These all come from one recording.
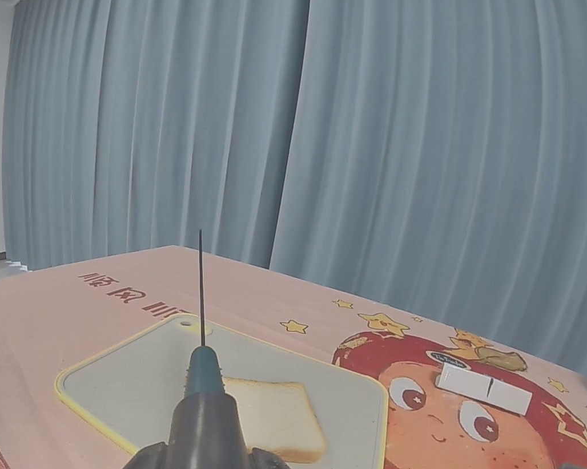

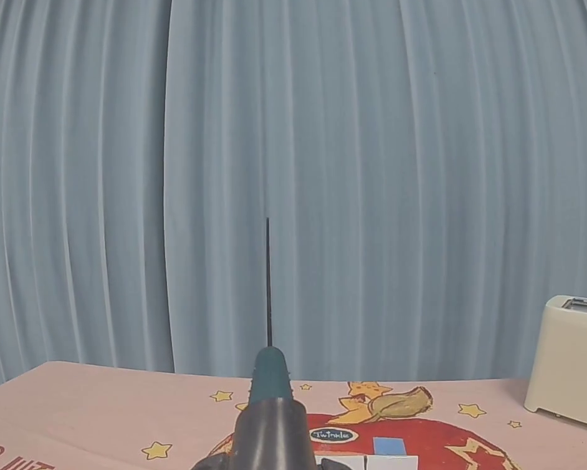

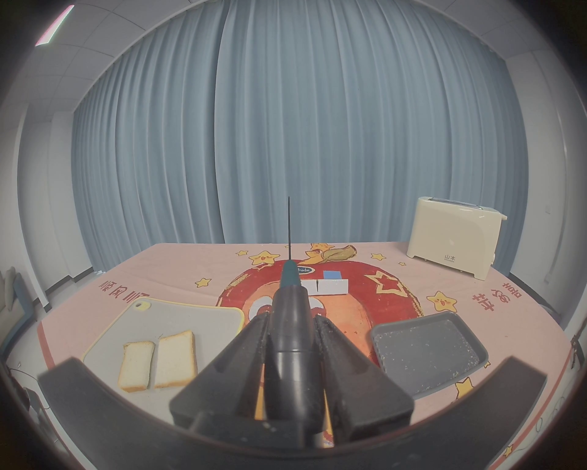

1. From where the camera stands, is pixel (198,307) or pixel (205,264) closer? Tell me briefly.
Pixel (198,307), it seems.
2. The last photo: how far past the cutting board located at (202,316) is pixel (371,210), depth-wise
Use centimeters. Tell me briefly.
By about 73.1 cm.
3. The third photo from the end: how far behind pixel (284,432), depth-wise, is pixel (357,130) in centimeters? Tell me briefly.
86.5 cm farther.
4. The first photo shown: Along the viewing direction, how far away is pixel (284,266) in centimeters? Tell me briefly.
Roughly 114.1 cm from the viewpoint.
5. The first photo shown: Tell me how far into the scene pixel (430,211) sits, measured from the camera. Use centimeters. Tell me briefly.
100.5 cm.
